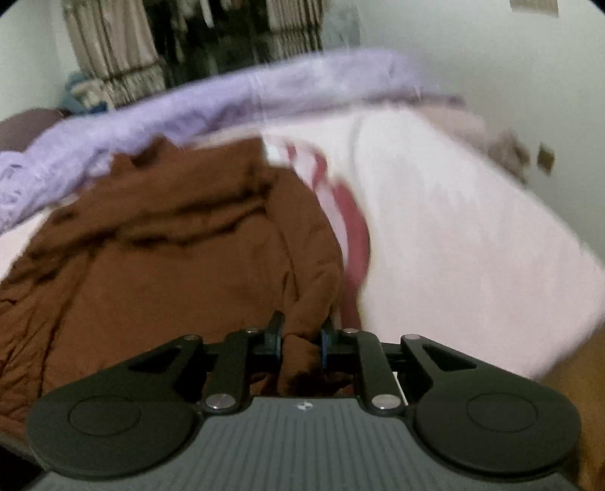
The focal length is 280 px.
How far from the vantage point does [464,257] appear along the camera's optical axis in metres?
0.22

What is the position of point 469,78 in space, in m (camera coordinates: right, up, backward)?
(0.736, 0.798, -0.938)

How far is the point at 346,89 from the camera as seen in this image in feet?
1.90

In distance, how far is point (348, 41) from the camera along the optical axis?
183.8 centimetres

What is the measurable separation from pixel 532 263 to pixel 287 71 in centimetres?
79.2

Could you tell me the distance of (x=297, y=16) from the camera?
1785mm

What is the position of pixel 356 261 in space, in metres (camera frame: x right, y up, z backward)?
(0.042, -0.006, -0.239)

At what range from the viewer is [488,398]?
0.163ft

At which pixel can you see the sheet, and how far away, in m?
(355,223), 0.276 m

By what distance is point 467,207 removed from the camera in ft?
0.90

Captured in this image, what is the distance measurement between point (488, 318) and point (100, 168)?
819 millimetres

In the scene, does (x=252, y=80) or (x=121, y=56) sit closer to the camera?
(x=252, y=80)

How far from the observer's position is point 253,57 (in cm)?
278.6

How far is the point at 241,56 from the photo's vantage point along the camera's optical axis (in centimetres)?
274.9

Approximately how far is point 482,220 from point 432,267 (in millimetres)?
97

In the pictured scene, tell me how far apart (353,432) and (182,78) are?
3.64 m

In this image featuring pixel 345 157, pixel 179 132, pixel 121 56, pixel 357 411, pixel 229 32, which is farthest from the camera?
pixel 229 32

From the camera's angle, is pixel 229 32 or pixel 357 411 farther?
pixel 229 32
